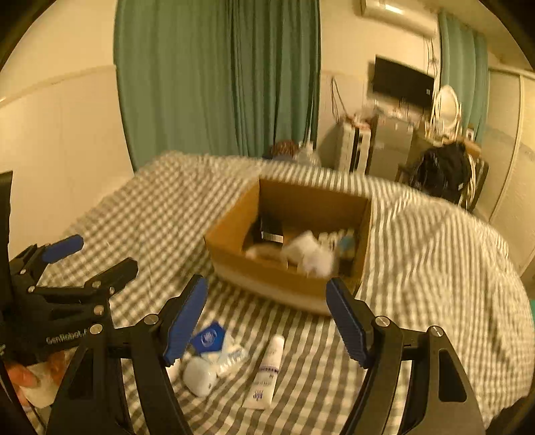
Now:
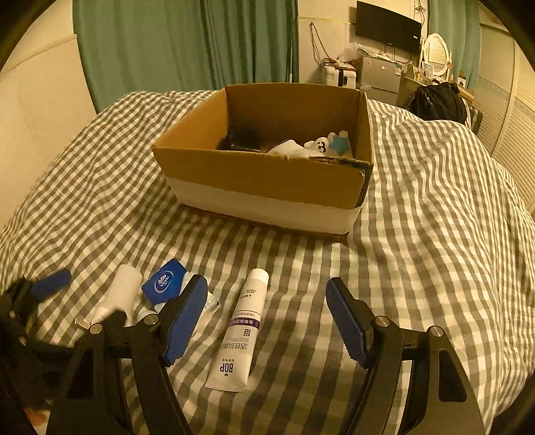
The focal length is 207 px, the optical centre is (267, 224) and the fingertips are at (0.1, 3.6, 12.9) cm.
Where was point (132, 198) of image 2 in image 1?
[175, 262]
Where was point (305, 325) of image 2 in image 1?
[307, 374]
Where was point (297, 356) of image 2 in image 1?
[301, 390]
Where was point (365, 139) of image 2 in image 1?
[364, 247]
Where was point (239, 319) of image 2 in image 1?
[265, 368]
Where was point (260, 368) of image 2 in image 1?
[278, 396]
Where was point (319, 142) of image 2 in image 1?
[331, 240]
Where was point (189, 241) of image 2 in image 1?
[225, 308]
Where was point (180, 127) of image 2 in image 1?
[222, 224]
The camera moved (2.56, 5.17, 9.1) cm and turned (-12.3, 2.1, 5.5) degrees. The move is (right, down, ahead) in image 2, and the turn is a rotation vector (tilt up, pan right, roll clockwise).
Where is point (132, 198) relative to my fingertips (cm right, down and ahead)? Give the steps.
In image 1: (175, 262)
Lens distortion: too large to triangulate
Depth ≈ 27.4 cm
Right of the camera ≈ -21.1 cm
Down from the camera ≈ -4.2 cm
Offset = (right, down, depth) - fingertips = (-21.1, -4.2, 27.4) - (0.1, 3.6, 12.9) = (-21.2, -7.8, 14.5) cm
Between the fingers? no
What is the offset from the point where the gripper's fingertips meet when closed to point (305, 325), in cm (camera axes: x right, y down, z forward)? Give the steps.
In image 1: (307, 374)
Lens distortion: too large to triangulate
Depth ≈ 13.2 cm
Right of the camera ≈ 2.7 cm
Down from the camera ≈ 7.1 cm
Offset = (right, down, depth) - fingertips = (2.7, 7.1, 13.2) - (0.1, 3.6, 12.9) = (2.6, 3.5, 0.3) cm
Between the fingers? no
